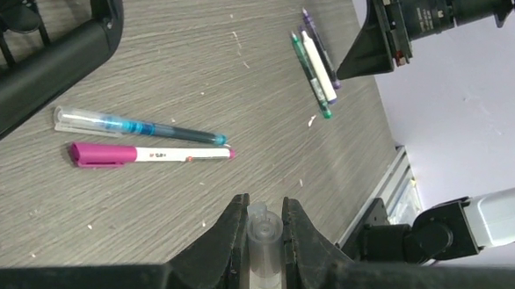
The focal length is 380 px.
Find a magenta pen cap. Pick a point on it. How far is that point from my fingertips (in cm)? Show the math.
Where the fingertips would meet: pixel (263, 204), depth ~ 14.9 cm
Magenta pen cap: pixel (92, 155), depth ~ 23.1 cm
Ahead = object depth - fingertip depth = 23.1 - 14.9 = 8.2 cm
Right of the fingertips ~ -10.6 cm
Down from the fingertips ~ -2.0 cm
Straight-line distance = sqrt(ahead**2 + right**2 + down**2) = sqrt(8.2**2 + (-10.6)**2 + (-2.0)**2) = 13.5 cm
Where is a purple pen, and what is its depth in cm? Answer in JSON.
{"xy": [307, 16], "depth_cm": 51.4}
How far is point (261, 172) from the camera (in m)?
0.379
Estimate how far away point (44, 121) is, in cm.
22.1
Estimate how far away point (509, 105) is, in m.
0.647
